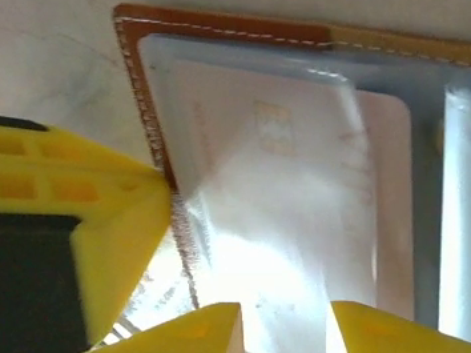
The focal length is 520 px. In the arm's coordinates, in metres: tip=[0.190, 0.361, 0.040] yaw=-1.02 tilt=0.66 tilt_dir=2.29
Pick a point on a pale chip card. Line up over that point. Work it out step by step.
Pale chip card: at (282, 171)
Going straight down, the gripper lands at: (354, 249)
Gap right in the picture ~ -0.018 m
Gap up in the picture ~ 0.012 m
Picture right, in the arm's axes = (cos(yaw), sin(yaw)) = (cos(-1.02), sin(-1.02)) = (0.523, -0.852)
Picture up, in the arm's axes = (-sin(yaw), cos(yaw)) = (0.852, 0.523)
Move = gap right * picture right + gap up * picture up = -0.018 * (0.523, -0.852) + 0.012 * (0.852, 0.523) = (0.001, 0.022) m
Target = tip + move = (0.190, 0.361) + (0.001, 0.022) = (0.191, 0.383) m
Distance to move = sqrt(0.001**2 + 0.022**2) = 0.022 m
Lined up already (within 0.02 m)? 0.022 >= 0.02, so no
